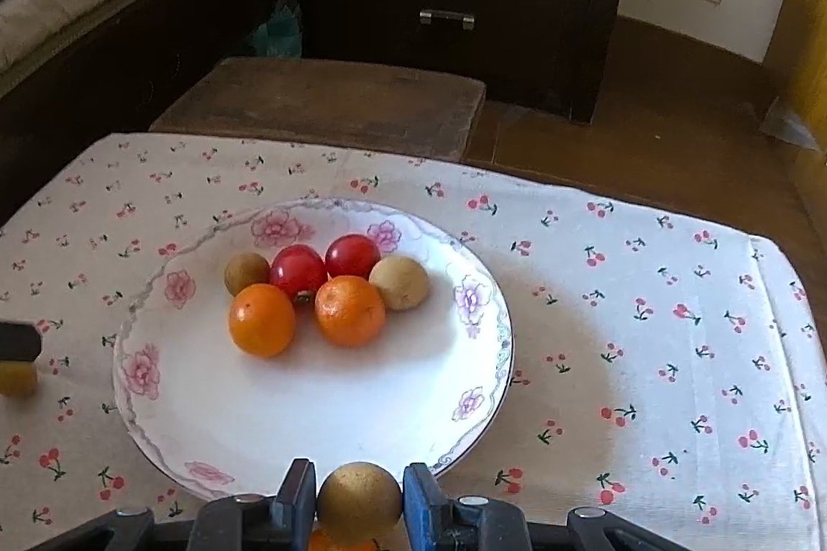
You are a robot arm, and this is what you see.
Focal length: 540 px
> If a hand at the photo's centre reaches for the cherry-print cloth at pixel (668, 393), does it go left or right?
Right
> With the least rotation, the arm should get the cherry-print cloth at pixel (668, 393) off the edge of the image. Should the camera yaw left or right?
Left
